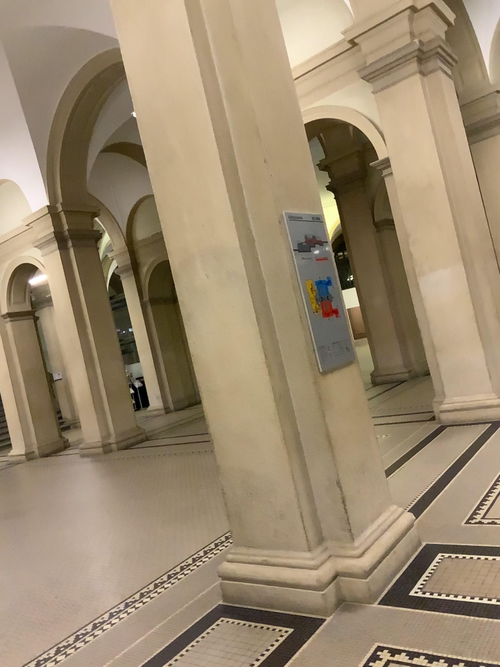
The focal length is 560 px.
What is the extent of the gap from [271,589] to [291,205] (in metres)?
2.11

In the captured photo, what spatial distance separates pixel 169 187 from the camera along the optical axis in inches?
126

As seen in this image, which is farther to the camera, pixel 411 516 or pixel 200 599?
pixel 411 516

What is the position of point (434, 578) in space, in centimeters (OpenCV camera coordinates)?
(96, 131, 288)

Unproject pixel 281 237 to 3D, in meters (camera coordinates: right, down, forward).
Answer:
(0.18, -0.49, 3.06)

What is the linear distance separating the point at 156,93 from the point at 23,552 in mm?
3912

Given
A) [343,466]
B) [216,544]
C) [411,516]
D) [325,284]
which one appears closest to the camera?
[343,466]

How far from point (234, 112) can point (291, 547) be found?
2.38m

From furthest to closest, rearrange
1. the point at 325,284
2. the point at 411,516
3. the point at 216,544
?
the point at 216,544
the point at 411,516
the point at 325,284

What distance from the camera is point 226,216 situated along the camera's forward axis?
9.86ft

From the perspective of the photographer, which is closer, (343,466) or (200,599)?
(343,466)

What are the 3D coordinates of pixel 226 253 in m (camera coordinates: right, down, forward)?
(-0.12, -0.40, 3.02)

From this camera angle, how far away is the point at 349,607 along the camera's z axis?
9.18ft

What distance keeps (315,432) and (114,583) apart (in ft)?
6.26

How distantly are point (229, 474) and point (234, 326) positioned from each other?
873 millimetres

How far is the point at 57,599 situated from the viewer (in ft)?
12.2

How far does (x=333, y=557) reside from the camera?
2934 millimetres

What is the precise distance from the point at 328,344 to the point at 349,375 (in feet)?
0.72

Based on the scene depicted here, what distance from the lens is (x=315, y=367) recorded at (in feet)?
9.97

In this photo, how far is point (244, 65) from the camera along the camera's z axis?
309 cm

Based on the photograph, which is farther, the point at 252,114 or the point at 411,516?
the point at 411,516

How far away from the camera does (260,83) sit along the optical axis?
123 inches

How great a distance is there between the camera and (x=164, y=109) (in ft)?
10.3
